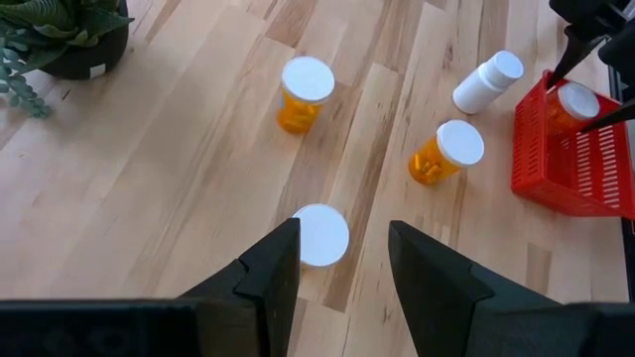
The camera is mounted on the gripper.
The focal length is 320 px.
From the viewpoint of this photo, the basket is 40 centimetres away.
The width of the round white cap seen at x=308, y=74 is 4 centimetres.
By my estimate, the round white cap seen at x=308, y=74 is 27 centimetres from the camera.
